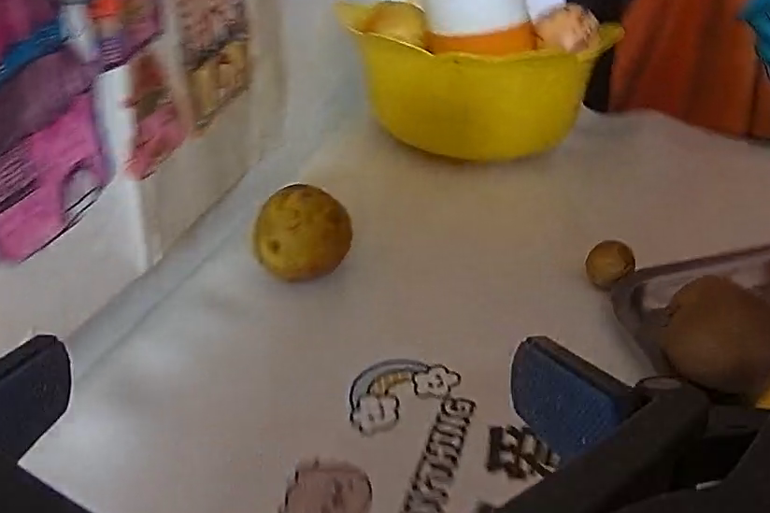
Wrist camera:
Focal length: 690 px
1. If we keep only the pixel columns to the left of the brown fruit at pixel (722, 337)'s center, is the large yellow-green fruit at pixel (302, 228)'s center kept?
yes
2. If you read the image row by row starting at the bottom edge, which of the large yellow-green fruit at pixel (302, 228) or the brown fruit at pixel (722, 337) comes up first?
the brown fruit
3. If the image were flipped only top to bottom, which side of the brown fruit at pixel (722, 337) would the large yellow-green fruit at pixel (302, 228) be on, right or left?
left
